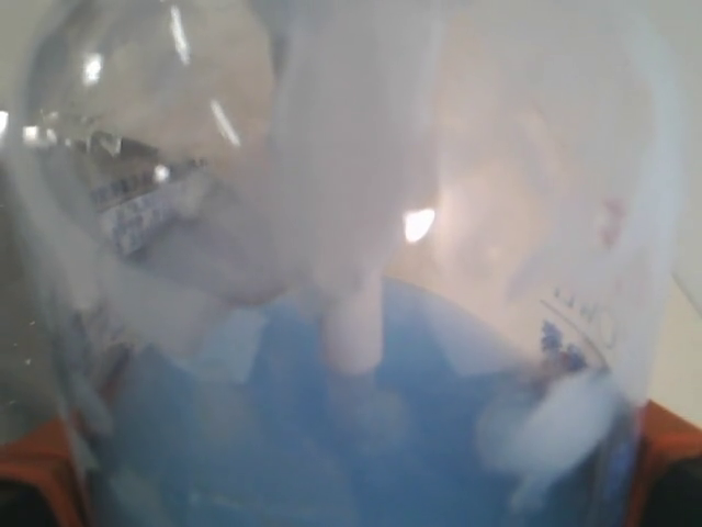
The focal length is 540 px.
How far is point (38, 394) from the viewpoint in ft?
0.67

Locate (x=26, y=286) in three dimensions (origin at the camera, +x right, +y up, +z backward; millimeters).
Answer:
(-137, -18, -232)

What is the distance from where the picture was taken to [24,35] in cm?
34.7

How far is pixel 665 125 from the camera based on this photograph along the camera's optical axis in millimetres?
366

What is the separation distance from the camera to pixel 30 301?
0.23m

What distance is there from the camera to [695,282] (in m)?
0.35

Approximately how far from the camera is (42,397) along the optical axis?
0.20m

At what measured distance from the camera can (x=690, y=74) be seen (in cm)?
36.5

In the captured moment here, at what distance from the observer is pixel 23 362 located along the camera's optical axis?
21.0cm

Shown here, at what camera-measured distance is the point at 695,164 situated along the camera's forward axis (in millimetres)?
358
